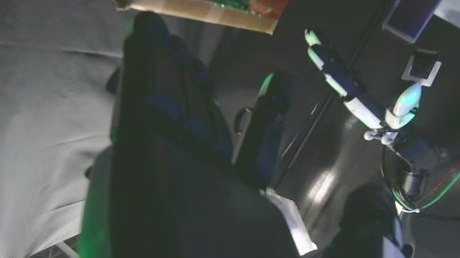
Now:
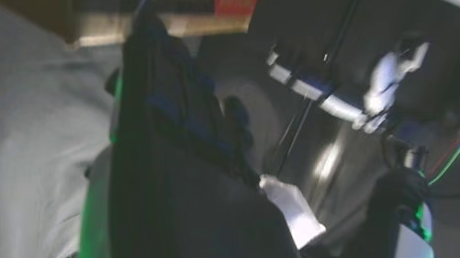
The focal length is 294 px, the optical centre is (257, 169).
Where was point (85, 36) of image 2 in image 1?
[136, 4]
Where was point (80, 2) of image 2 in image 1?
out of view
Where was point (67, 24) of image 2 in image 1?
out of view
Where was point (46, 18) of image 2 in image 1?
out of view
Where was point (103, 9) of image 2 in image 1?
out of view
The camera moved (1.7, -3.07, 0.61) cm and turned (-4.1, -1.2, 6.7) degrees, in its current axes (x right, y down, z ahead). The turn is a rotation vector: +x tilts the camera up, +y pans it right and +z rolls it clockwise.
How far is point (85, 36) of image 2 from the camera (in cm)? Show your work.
Same point in image 1: (136, 4)
Lens distortion: too large to triangulate
Estimated depth ≈ 17.2 cm
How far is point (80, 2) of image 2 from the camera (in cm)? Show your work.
Same point in image 1: out of view, so can't triangulate
Estimated depth ≈ 15.8 cm
